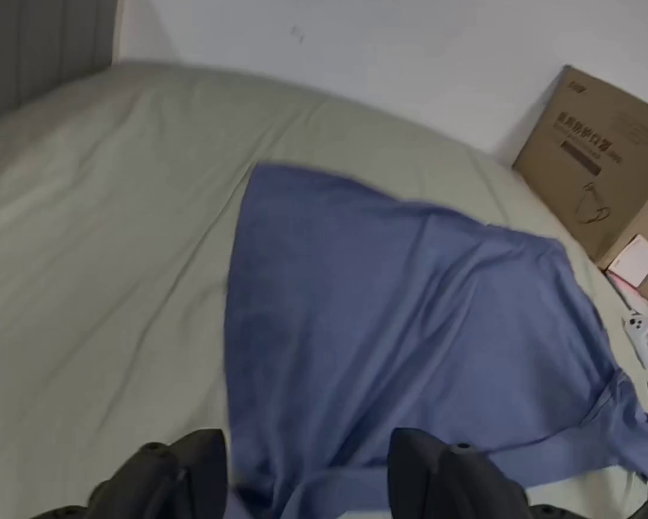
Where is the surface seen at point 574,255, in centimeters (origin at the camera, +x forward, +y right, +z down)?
(71.6, 64.4, -2.8)

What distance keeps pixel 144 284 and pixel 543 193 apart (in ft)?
4.03

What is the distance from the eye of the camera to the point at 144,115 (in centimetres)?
52.2

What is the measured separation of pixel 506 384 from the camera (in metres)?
0.30

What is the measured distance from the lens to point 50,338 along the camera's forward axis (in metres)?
0.19

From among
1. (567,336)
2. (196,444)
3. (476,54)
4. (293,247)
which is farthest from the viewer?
(476,54)

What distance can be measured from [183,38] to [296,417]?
1.15 meters

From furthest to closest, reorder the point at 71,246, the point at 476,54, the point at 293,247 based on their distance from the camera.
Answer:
the point at 476,54
the point at 293,247
the point at 71,246

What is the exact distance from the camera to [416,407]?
0.797 feet

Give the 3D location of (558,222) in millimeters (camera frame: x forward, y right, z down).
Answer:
(887, 728, -131)

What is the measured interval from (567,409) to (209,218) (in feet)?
1.53

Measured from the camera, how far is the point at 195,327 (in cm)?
24.5

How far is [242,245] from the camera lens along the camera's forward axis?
0.33 meters

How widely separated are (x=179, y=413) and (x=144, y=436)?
2.9cm

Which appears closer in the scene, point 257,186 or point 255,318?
point 255,318

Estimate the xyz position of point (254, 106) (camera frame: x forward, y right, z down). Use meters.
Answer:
(0.695, -0.149, -0.343)

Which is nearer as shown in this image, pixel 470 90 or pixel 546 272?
pixel 546 272

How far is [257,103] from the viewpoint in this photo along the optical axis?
0.71m

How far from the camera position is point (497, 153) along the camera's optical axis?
119.6 cm

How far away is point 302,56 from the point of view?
964 millimetres

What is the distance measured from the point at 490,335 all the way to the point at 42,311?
1.454 feet

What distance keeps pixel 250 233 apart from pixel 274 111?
18.40 inches

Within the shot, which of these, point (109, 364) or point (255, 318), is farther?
point (255, 318)
